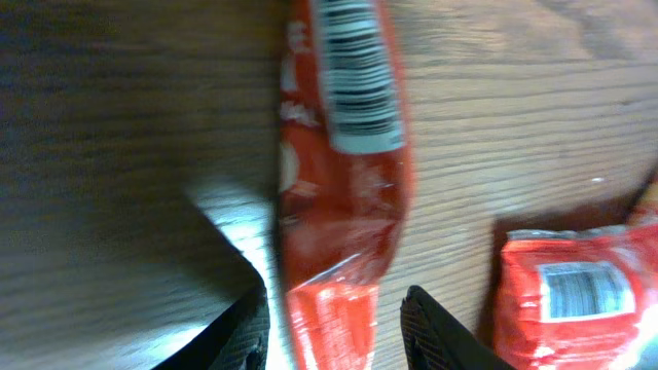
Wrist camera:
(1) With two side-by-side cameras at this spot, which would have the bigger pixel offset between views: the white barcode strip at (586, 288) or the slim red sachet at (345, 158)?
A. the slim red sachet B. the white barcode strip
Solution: A.
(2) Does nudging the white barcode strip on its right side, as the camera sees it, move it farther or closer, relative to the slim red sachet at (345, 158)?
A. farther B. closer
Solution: B.
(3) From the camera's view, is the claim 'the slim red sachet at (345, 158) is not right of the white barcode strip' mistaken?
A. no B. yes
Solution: A.
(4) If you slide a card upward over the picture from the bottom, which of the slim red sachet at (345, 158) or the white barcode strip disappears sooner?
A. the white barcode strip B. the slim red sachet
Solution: A.
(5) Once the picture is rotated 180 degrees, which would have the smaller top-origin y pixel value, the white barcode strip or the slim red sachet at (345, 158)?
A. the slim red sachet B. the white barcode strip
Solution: B.
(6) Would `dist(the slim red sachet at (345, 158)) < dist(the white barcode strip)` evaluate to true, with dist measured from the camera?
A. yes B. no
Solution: A.
